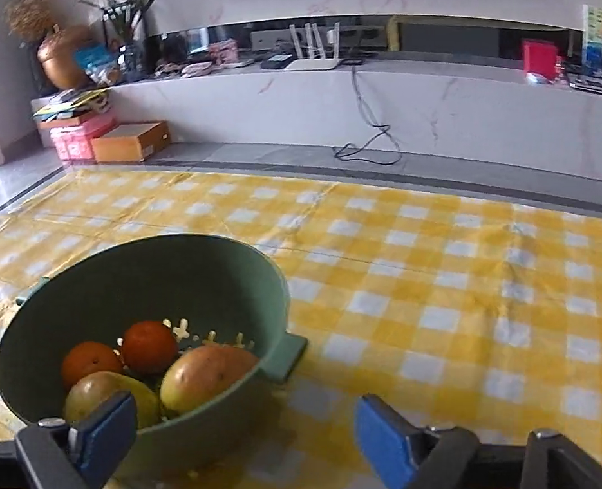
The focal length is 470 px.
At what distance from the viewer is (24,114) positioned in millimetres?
2496

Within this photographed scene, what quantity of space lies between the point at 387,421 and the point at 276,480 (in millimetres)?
187

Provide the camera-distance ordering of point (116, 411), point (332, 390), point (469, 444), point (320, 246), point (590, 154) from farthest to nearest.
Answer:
1. point (590, 154)
2. point (320, 246)
3. point (332, 390)
4. point (116, 411)
5. point (469, 444)

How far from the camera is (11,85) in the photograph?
7.767 feet

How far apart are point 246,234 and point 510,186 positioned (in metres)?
1.228

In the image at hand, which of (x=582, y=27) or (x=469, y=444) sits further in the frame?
(x=582, y=27)

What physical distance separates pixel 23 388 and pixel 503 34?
193.1 centimetres

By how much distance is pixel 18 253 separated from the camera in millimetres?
551

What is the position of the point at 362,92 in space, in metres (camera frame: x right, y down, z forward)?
(0.231, -0.557, 1.703)

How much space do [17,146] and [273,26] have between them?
1.717m

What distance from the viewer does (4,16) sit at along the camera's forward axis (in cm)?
221.2

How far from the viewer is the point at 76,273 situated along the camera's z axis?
0.348m

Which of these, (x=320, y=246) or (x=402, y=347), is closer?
(x=402, y=347)

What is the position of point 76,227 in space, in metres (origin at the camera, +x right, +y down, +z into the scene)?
(-0.297, -0.027, 0.594)

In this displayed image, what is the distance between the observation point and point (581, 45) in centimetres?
151.1

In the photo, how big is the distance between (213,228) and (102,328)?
209 mm

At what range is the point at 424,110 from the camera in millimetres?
1645

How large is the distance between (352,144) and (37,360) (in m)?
1.636

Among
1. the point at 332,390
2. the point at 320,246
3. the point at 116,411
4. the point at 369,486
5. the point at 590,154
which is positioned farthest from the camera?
the point at 590,154

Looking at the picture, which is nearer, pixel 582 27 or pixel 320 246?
pixel 320 246

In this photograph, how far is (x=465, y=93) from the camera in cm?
155.8

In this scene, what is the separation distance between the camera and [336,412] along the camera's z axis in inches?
12.21

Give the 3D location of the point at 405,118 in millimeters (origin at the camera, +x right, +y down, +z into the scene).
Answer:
(385, -458, 1690)
